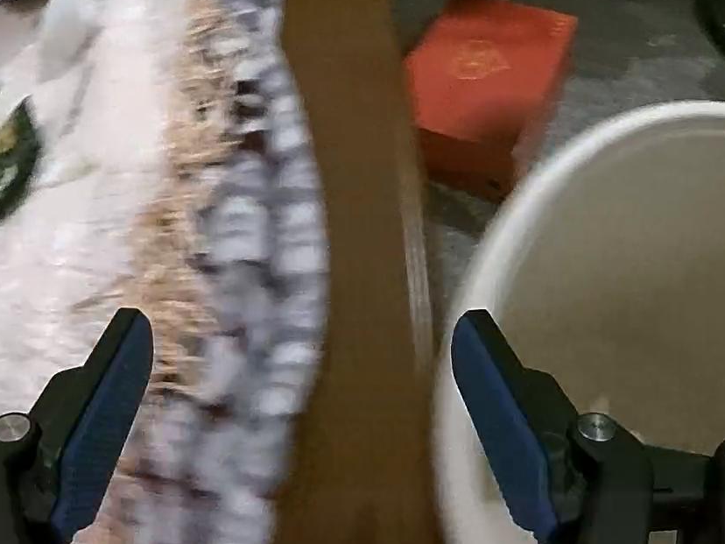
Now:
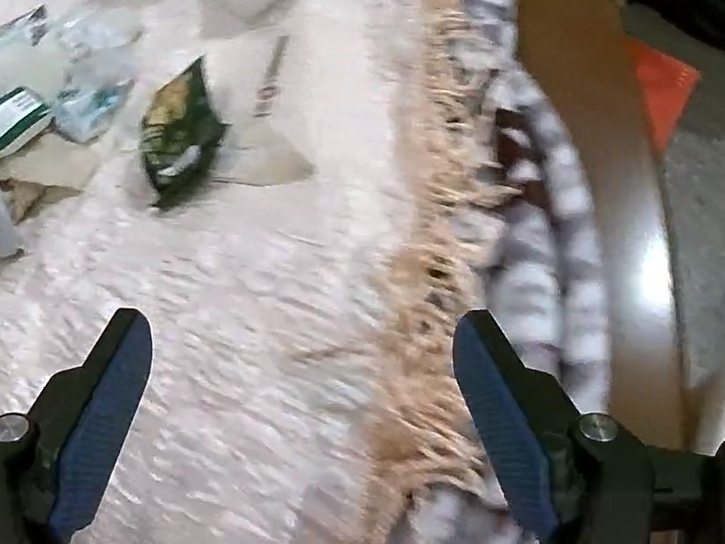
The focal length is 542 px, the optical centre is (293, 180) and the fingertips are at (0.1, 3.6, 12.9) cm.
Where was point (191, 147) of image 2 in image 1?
[12, 167]
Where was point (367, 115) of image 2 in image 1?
[139, 113]
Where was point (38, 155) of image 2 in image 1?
out of view
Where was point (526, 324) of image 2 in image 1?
[231, 247]
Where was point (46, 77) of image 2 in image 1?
out of view
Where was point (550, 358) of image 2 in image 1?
[255, 272]
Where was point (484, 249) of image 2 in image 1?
[205, 194]
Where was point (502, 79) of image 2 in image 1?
[246, 56]
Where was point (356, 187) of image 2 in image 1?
[124, 171]
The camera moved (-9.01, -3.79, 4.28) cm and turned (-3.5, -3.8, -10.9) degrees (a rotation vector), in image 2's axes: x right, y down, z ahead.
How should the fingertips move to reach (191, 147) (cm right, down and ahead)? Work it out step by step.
Same point in image 1: (12, 167)
Lens distortion: too large to triangulate
Estimated depth ≈ 24.5 cm
Right of the camera = (x − centre x) × depth / focal length = (191 − 293) × 24.5 / 542 = -4.6 cm
Down from the camera = (y − centre y) × depth / focal length = (147 − 180) × 24.5 / 542 = -1.5 cm
Offset = (right, down, depth) − fingertips = (-4.6, -1.5, 24.5) − (0.1, 3.6, 12.9) = (-4.7, -5.1, 11.6) cm
Between the fingers? no
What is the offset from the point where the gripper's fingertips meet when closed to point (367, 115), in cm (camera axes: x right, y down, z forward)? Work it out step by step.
Same point in image 1: (139, 113)
Lens distortion: small
With the camera's turn undone = (139, 113) rotated by (3.5, 3.8, 10.9) degrees = (194, 56)
Parallax in x = 194 − 367 = -173 px
Pixels from centre = 194 − 293 = -99 px
Depth = (focal length × move right − pixels from centre × move ahead) / parallax = (542 × (-9.01) − (-99) × 4.28) / (-173) = (-4883.42 − (-423.72)) / (-173) = -4459.7 / (-173) = 25.8 cm
Right of the camera = (x − centre x) × depth / focal length = (367 − 293) × 25.8 / 542 = 3.5 cm
Down from the camera = (y − centre y) × depth / focal length = (115 − 180) × 25.8 / 542 = -3.1 cm
Offset = (right, down, depth) − fingertips = (3.5, -3.1, 25.8) − (0.1, 3.6, 12.9) = (3.4, -6.7, 12.9) cm
Between the fingers? no
